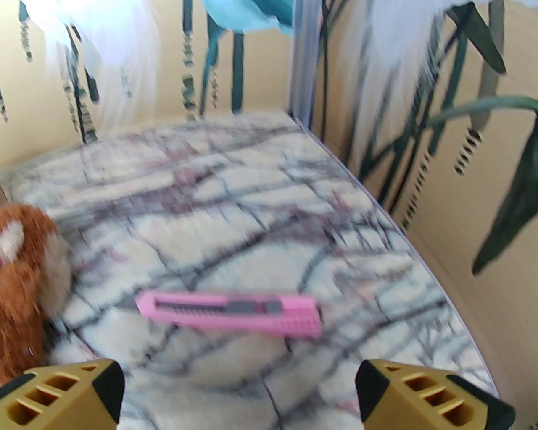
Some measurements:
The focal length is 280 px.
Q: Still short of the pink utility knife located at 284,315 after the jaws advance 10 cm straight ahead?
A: No
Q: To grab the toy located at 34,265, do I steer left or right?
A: left
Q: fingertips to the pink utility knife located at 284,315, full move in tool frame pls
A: Right: 2.9 cm; down: 7.0 cm; forward: 8.5 cm
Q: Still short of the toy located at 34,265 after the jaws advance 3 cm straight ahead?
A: Yes
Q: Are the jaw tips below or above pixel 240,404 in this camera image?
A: Above
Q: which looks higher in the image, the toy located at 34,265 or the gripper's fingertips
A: The toy located at 34,265
